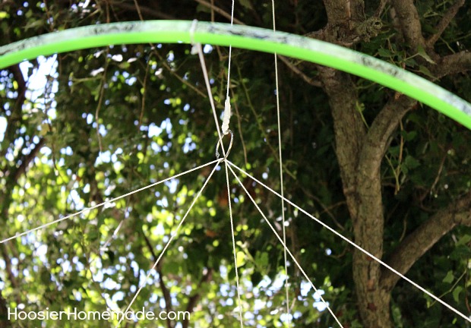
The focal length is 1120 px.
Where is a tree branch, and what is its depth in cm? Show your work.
Location: (345, 128)
Endpoints: (337, 70), (355, 216)
Span in the image = √((355 − 337)² + (216 − 70)²) = 147 px
Actual span ≈ 45.0 cm
Distance = focal length × actual span ÷ span in the image = 1120 × 45.0 ÷ 147 = 342.9 cm
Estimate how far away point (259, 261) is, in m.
4.01
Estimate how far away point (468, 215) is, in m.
3.44
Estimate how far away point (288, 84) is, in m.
3.90
